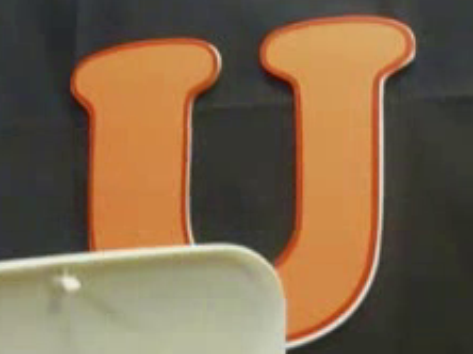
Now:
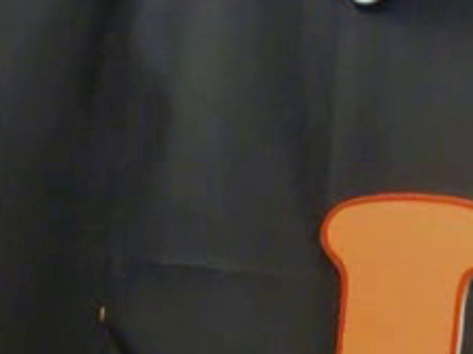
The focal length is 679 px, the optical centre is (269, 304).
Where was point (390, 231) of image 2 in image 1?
[128, 71]
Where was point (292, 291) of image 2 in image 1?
[47, 136]
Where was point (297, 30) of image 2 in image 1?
out of view
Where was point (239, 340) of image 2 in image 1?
[1, 188]
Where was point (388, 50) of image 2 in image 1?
out of view
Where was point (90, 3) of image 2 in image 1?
out of view
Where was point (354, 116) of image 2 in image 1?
out of view
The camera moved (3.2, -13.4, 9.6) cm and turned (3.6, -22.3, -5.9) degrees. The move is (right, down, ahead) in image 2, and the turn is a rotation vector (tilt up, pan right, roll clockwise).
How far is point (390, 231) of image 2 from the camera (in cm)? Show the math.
Same point in image 1: (128, 71)
Lens distortion: too large to triangulate
Depth by eye ≈ 47.9 cm
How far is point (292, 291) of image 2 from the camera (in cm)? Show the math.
Same point in image 1: (47, 136)
Lens distortion: too large to triangulate
Depth by eye ≈ 54.9 cm
